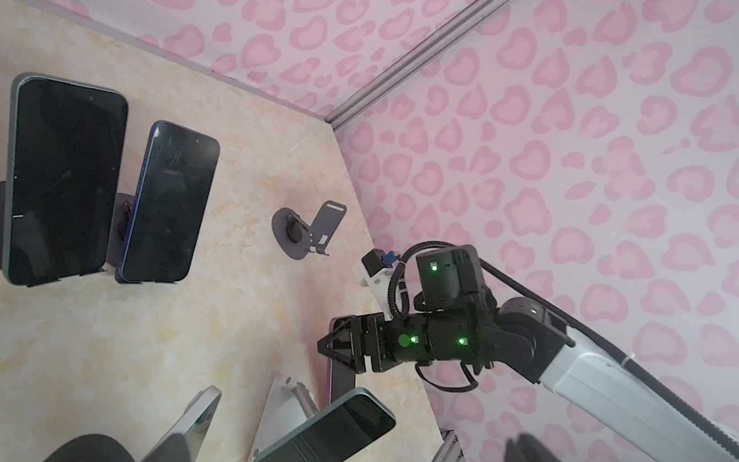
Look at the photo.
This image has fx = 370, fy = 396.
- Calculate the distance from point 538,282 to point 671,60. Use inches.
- About 16 inches.
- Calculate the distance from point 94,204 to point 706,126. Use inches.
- About 33 inches.
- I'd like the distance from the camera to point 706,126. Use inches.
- About 24 inches.
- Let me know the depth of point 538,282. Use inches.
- About 29 inches.
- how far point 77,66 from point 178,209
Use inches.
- About 8 inches.
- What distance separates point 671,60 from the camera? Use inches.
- About 25 inches.
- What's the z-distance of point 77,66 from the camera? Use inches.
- About 16 inches.
